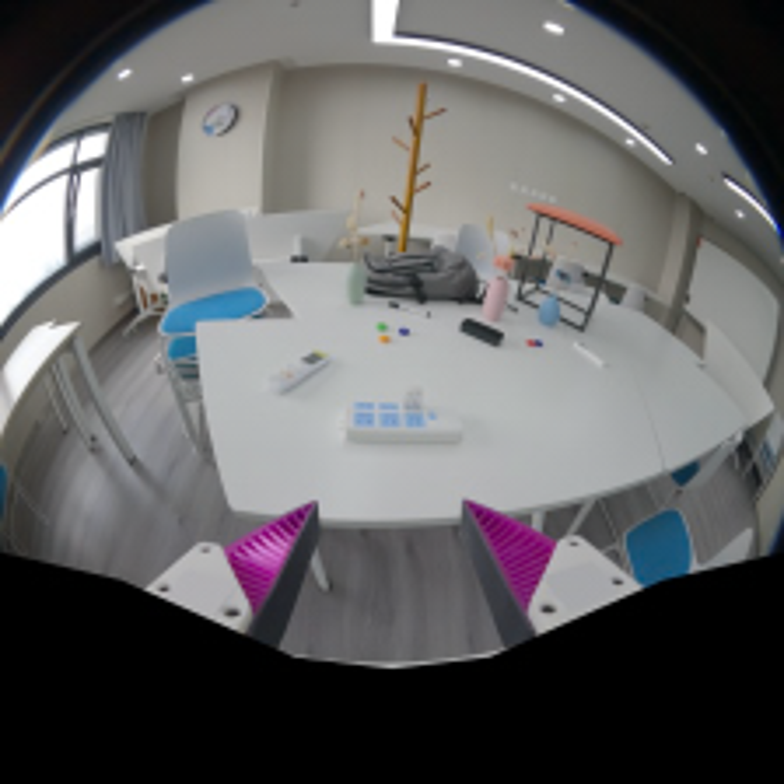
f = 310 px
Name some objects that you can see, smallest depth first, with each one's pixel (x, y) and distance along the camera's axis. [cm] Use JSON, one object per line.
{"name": "white remote control", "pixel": [365, 421], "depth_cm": 54.0}
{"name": "white remote control", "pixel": [313, 362], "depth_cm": 68.7}
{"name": "green vase", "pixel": [355, 278], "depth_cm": 95.1}
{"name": "pink bottle", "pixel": [495, 299], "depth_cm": 98.4}
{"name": "blue vase", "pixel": [551, 309], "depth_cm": 104.8}
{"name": "gray backpack", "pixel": [439, 274], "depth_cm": 106.4}
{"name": "blue chair", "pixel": [208, 260], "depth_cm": 110.4}
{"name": "black metal frame stand", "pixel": [537, 285], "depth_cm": 144.1}

